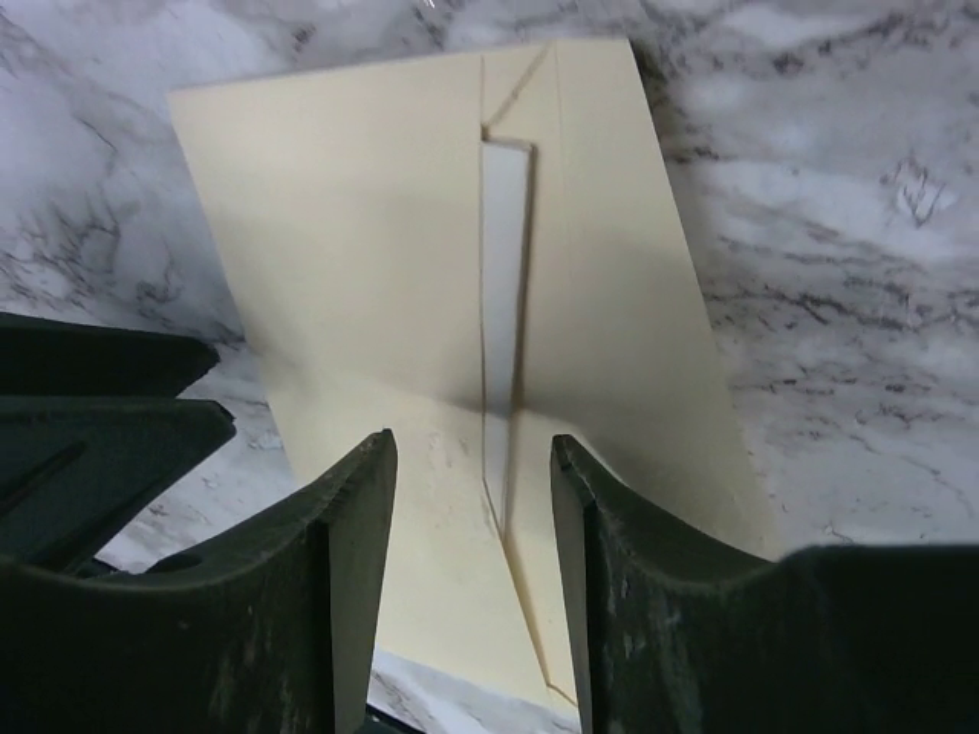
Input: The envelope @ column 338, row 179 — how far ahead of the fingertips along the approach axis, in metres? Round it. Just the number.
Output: 0.05
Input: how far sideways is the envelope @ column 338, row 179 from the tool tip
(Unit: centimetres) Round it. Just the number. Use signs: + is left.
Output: +3
